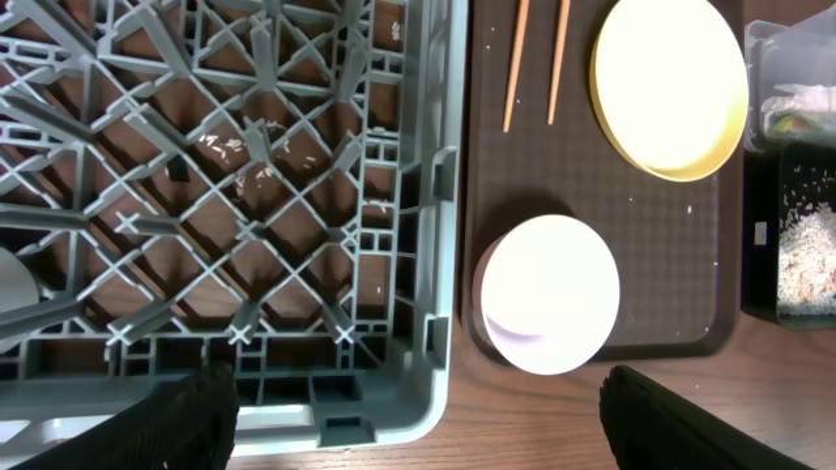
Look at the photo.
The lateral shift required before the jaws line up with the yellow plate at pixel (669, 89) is 243 mm right.
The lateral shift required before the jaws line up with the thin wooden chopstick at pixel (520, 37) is 85 mm right.
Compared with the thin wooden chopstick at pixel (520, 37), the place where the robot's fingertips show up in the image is lower.
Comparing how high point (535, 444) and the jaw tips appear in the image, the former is lower.
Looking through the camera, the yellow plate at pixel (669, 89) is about 412 mm away.
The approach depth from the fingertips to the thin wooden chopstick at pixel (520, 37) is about 327 mm.
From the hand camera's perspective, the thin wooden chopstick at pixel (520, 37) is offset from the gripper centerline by 66 mm up.
